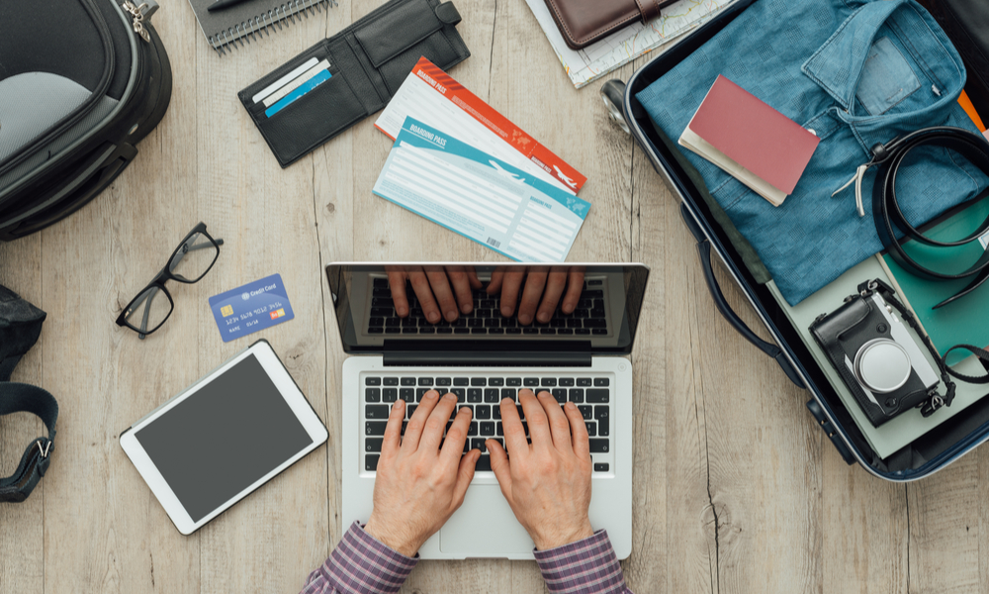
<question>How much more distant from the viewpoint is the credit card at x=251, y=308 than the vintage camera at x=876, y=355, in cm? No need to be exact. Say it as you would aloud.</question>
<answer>Twelve centimetres.</answer>
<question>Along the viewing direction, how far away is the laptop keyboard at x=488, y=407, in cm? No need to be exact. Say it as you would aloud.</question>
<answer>Seventy-nine centimetres.</answer>
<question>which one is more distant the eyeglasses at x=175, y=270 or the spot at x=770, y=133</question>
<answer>The eyeglasses at x=175, y=270.</answer>
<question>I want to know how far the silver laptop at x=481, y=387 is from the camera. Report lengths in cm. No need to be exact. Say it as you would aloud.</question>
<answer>Seventy-nine centimetres.</answer>
